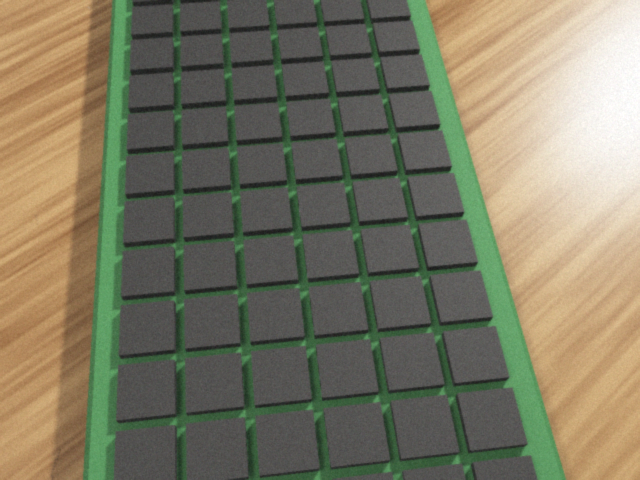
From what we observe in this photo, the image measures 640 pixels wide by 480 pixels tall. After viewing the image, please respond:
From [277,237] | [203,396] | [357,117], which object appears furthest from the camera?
[357,117]

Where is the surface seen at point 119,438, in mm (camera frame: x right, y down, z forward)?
(-54, 54, 182)

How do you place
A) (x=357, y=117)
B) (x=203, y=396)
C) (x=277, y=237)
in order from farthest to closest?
(x=357, y=117)
(x=277, y=237)
(x=203, y=396)

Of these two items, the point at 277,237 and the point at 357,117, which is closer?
the point at 277,237

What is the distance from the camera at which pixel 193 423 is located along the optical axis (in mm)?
184

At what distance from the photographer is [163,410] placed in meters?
0.186

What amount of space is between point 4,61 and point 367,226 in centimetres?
17.0

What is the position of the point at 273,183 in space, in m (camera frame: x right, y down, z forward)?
(-0.016, -0.019, 0.228)

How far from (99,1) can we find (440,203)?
18.1 cm

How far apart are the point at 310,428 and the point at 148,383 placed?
47 millimetres

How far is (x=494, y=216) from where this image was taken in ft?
0.790

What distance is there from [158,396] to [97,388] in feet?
0.062

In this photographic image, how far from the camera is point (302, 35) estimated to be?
26.3 cm

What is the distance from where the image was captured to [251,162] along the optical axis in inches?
9.07

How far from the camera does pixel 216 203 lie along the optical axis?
0.222 meters

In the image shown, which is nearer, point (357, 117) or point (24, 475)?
point (24, 475)

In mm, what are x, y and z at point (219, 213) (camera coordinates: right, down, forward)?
(-33, -9, 220)

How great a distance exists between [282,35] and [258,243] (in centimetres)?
9.5

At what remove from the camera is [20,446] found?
0.197 metres

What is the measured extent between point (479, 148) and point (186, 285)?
0.407 ft

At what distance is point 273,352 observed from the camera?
0.640ft

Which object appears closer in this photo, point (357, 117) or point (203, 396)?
point (203, 396)

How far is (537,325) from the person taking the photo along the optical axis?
0.719ft
